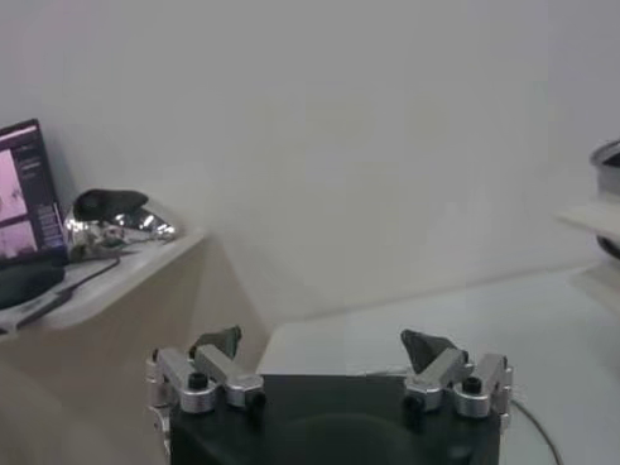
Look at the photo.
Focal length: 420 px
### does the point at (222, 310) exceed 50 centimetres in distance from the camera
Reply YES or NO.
YES

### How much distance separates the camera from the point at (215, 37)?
Roughly 65.9 centimetres from the viewpoint.

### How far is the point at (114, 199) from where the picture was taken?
About 66.9 centimetres from the camera.

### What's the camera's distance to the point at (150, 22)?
Maybe 66.8 centimetres.

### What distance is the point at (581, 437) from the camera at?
The depth is 35.7 centimetres.

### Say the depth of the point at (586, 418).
Roughly 37.3 centimetres from the viewpoint.

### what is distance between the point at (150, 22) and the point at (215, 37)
Close to 11.1 centimetres.

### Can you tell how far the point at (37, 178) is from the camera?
I'd estimate 71.7 centimetres.

